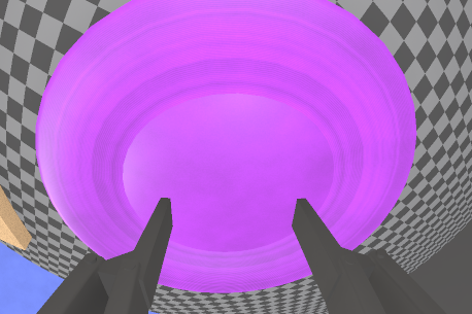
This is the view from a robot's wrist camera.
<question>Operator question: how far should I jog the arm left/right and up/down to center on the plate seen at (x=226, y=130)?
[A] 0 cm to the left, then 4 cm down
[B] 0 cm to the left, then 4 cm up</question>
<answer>[B] 0 cm to the left, then 4 cm up</answer>
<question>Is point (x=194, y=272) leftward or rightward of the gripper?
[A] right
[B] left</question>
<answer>[B] left</answer>
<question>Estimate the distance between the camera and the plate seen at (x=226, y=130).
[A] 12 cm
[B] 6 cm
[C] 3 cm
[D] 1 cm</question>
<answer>[A] 12 cm</answer>
